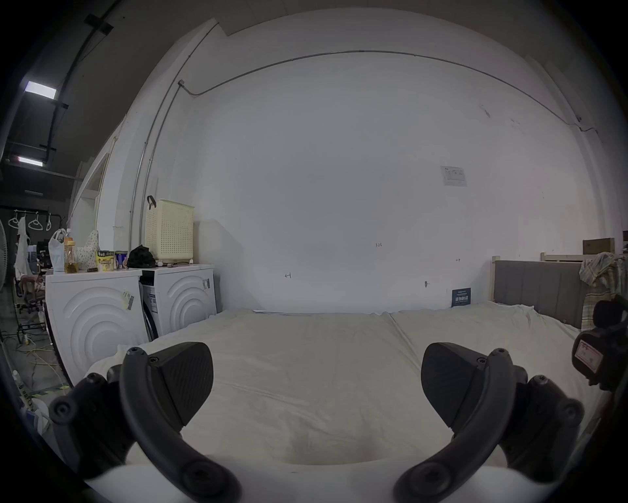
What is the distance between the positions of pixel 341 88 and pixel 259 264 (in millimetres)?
1748

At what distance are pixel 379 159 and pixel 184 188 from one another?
6.236ft

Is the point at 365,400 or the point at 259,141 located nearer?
the point at 365,400

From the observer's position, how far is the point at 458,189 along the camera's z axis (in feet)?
3.57

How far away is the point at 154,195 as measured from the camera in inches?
56.67

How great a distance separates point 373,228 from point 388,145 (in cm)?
67.0

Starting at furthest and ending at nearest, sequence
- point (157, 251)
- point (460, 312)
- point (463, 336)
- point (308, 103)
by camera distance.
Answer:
point (308, 103)
point (157, 251)
point (460, 312)
point (463, 336)

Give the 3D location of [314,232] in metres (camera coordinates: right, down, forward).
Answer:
(0.000, -0.141, 1.310)

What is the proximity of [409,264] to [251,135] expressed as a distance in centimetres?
171.6

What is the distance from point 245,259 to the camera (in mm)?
1418

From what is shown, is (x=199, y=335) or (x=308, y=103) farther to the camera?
(x=308, y=103)

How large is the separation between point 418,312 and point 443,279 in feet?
1.09

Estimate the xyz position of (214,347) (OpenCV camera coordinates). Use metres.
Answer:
(-0.425, 0.410, 0.656)

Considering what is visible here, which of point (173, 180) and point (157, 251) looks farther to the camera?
point (173, 180)

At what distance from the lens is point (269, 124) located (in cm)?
141.2

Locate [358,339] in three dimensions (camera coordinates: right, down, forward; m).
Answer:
(0.200, 0.397, 0.773)

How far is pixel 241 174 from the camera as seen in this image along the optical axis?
56.99 inches

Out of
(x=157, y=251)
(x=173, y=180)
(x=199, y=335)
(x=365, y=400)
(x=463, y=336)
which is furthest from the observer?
(x=173, y=180)

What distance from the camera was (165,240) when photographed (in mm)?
1089

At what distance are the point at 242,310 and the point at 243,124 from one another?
1.70m

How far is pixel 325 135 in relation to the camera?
51.43 inches

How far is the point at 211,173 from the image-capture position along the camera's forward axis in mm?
1524

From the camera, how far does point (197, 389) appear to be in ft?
0.20
